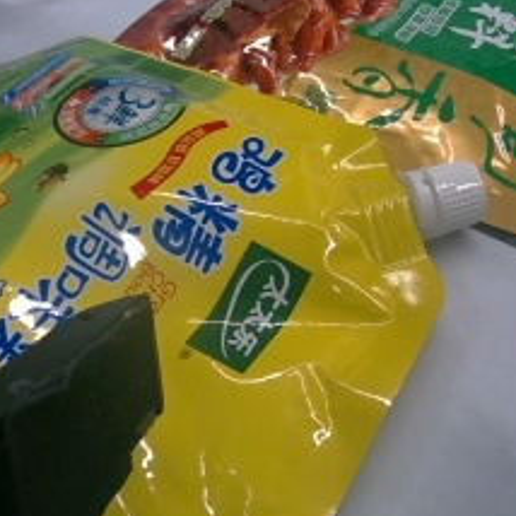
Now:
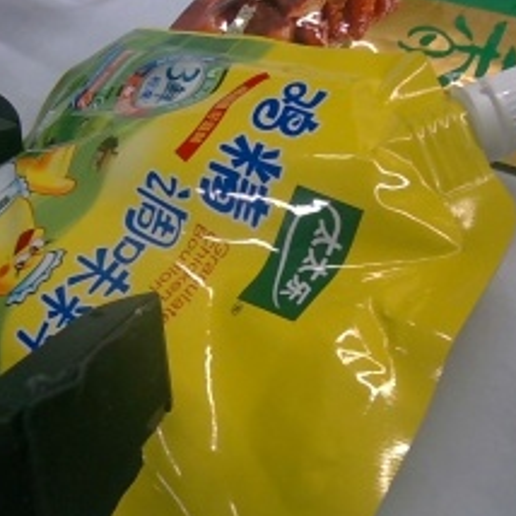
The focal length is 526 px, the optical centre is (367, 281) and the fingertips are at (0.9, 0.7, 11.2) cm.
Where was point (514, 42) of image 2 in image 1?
[451, 91]
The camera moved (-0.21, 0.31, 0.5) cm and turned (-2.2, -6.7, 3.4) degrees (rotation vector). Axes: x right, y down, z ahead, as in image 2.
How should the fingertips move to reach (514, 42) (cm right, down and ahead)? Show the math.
In image 1: (451, 91)
Lens distortion: small, but the shift is too small to rely on once the turn is undone
Estimated depth ≈ 17.9 cm
Right of the camera = (x - centre x) · depth / focal length = (514 - 367) · 17.9 / 526 = 5.0 cm
Down from the camera = (y - centre y) · depth / focal length = (42 - 281) · 17.9 / 526 = -8.1 cm
From the fingertips = (right, down, depth) - fingertips = (5.0, -8.1, 17.9) - (0.9, 0.7, 11.2) = (4.1, -8.8, 6.7) cm
If I closed now, would that point be between the fingertips? no
